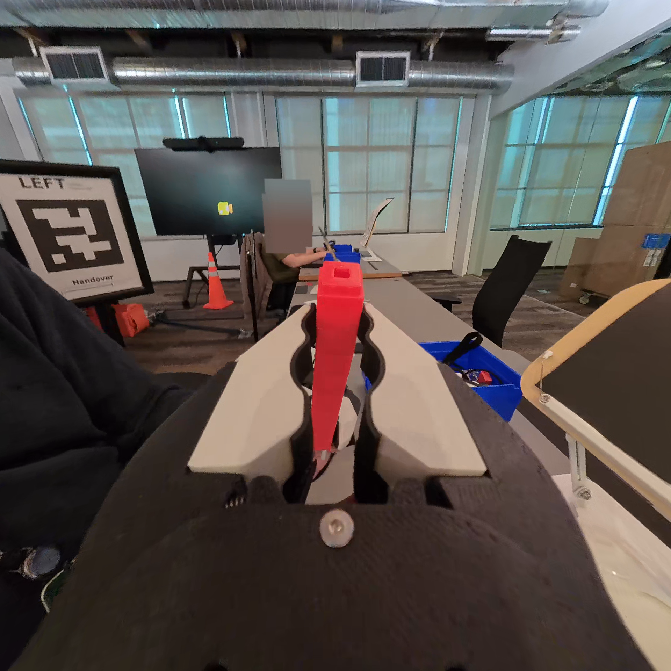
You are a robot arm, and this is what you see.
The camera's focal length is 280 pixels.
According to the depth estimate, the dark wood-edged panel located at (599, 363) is 36 centimeters from the camera.
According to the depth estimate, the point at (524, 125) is 440 centimeters from the camera.
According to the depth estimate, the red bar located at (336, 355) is 15 centimeters from the camera.
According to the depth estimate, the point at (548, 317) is 315 centimeters from the camera.
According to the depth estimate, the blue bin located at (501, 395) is 55 centimeters from the camera.
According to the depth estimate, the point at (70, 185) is 63 centimeters from the camera.
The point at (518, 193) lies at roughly 480 centimeters from the camera.
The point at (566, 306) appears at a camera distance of 349 centimeters.
